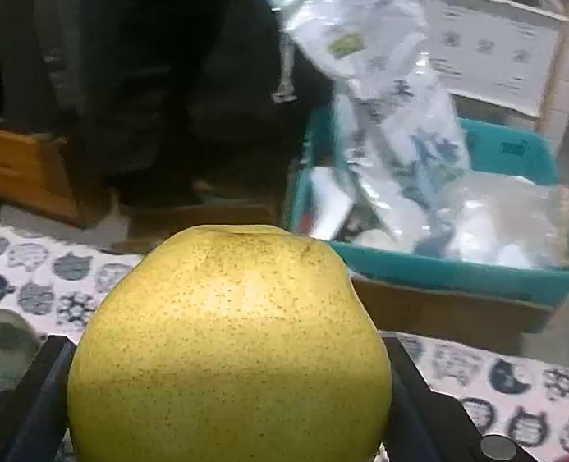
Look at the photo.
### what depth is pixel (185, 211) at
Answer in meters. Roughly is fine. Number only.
0.92

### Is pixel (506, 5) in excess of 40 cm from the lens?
yes

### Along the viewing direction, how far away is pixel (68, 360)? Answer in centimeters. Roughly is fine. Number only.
10

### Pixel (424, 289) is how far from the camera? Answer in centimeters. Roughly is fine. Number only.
55

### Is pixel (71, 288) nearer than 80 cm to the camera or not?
yes

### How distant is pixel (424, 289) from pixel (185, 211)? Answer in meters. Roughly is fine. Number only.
0.51

